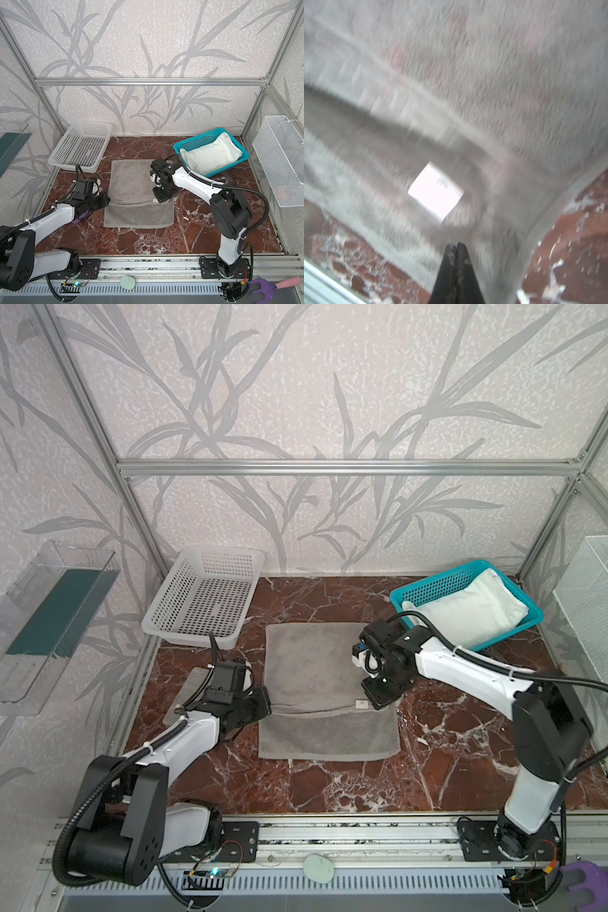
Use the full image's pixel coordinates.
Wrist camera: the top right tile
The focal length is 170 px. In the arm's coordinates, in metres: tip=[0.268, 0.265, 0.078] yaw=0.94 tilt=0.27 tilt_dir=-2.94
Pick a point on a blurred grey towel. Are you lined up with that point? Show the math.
Blurred grey towel: pixel (506, 78)
Going straight down, the gripper lands at: (467, 188)
Gap right in the picture ~ 0.028 m
Gap up in the picture ~ 0.087 m
Picture right, in the arm's axes = (cos(yaw), sin(yaw)) = (cos(0.94), sin(0.94)) = (0.590, 0.808)
Picture up, in the arm's axes = (-sin(yaw), cos(yaw)) = (-0.808, 0.590)
Move = gap right * picture right + gap up * picture up = 0.028 * (0.590, 0.808) + 0.087 * (-0.808, 0.590) = (-0.054, 0.074) m
Target = tip + move = (0.268, 0.265) + (-0.054, 0.074) = (0.214, 0.339) m
Distance to move = sqrt((-0.054)**2 + 0.074**2) = 0.092 m
Lined up (within 0.02 m)? 0.092 >= 0.02, so no
